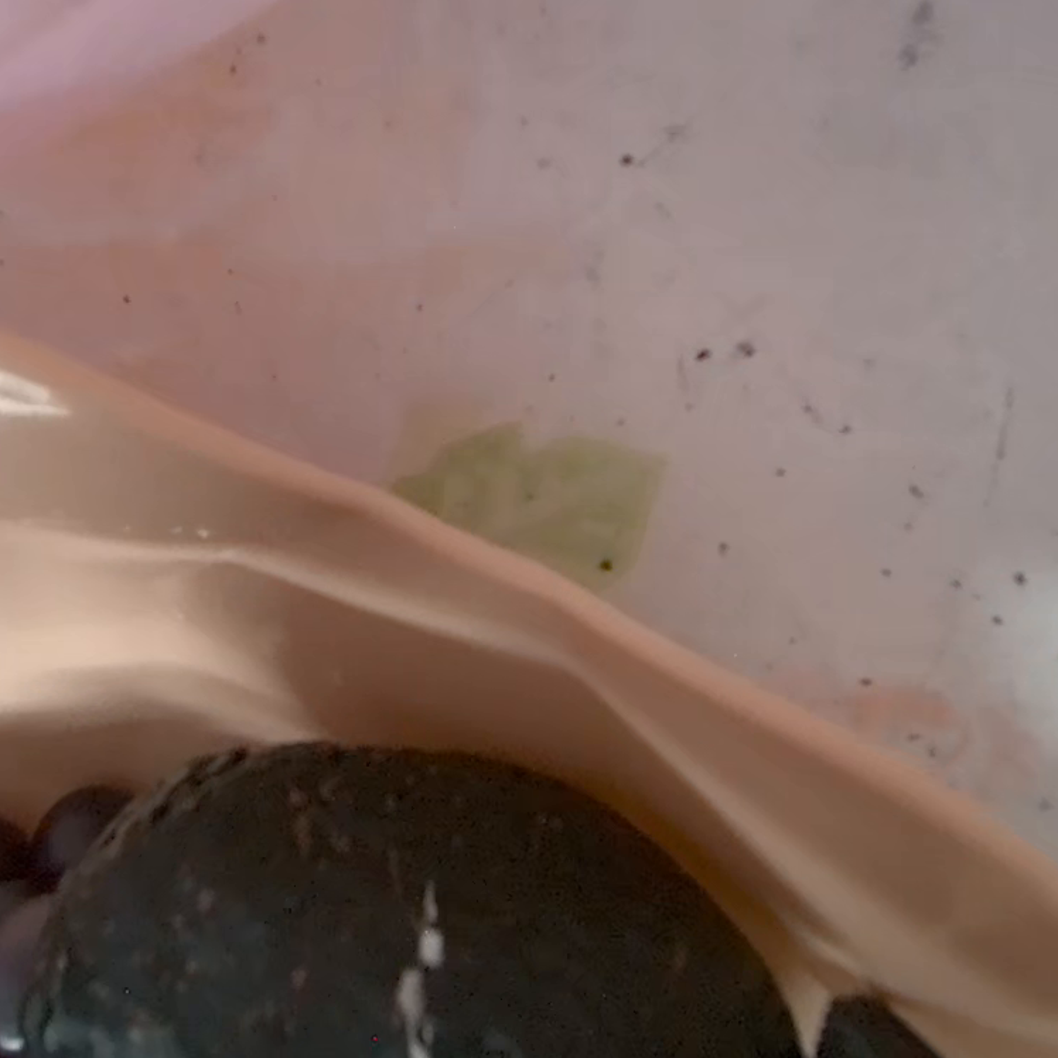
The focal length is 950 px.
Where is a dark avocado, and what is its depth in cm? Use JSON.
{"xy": [412, 1023], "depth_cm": 7.4}
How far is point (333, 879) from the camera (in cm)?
8.1
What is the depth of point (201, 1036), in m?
0.078
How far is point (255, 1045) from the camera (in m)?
0.077
